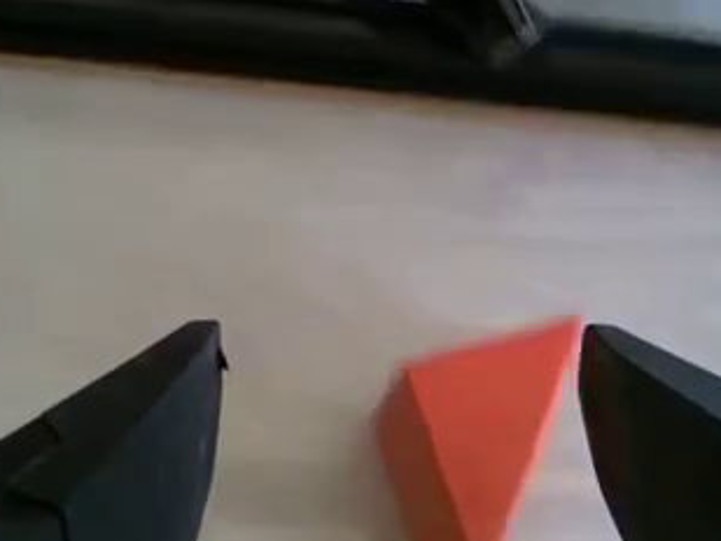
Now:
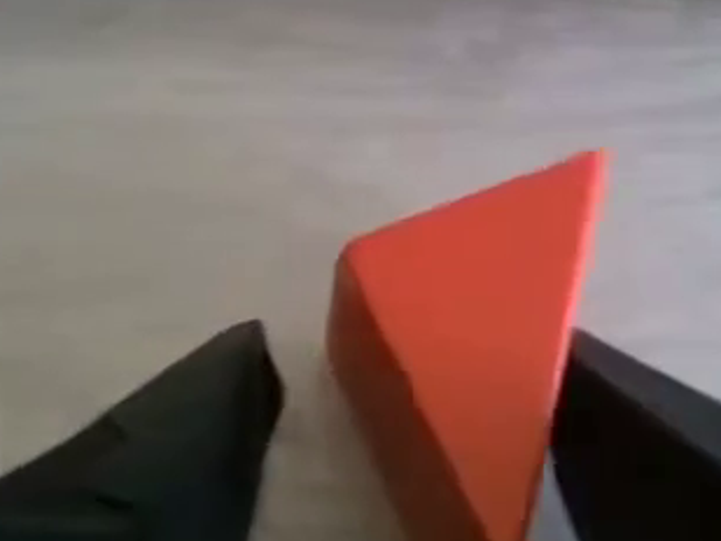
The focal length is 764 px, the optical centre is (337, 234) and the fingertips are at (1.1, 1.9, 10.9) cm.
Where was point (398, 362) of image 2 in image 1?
[435, 452]
